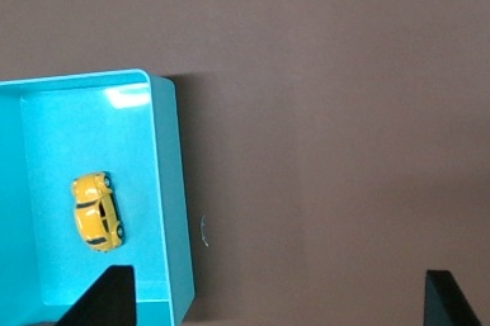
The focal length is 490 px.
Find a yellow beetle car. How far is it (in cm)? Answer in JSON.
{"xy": [100, 230], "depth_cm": 63.9}
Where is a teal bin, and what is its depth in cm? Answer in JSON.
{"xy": [33, 135], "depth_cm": 67.6}
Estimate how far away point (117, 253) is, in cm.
67.2
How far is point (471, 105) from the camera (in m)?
0.623
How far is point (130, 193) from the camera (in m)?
0.667
